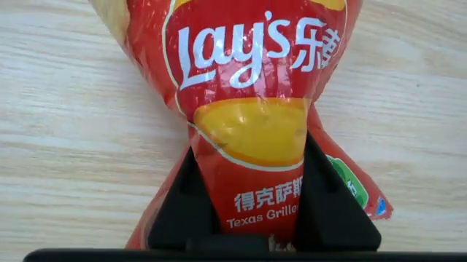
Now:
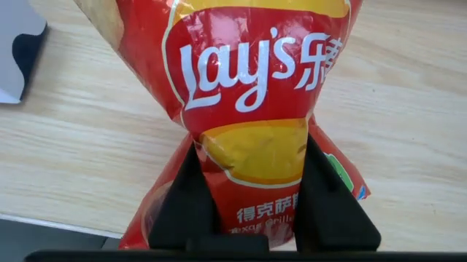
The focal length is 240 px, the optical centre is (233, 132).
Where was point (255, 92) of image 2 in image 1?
moved
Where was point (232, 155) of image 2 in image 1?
moved
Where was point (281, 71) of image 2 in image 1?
moved
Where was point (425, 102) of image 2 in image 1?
out of view
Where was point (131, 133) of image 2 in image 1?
[82, 181]
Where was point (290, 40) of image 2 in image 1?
moved
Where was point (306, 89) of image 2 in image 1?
on the gripper
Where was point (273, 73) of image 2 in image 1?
moved
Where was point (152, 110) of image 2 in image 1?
[110, 143]
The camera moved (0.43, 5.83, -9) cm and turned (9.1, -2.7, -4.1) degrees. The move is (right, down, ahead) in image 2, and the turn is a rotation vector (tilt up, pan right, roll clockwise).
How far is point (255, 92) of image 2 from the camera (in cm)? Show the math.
Match in image 1: it moved, so can't triangulate
Depth ≈ 6.5 cm
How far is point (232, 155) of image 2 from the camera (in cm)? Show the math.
Match in image 1: it moved, so can't triangulate
Depth ≈ 6.9 cm
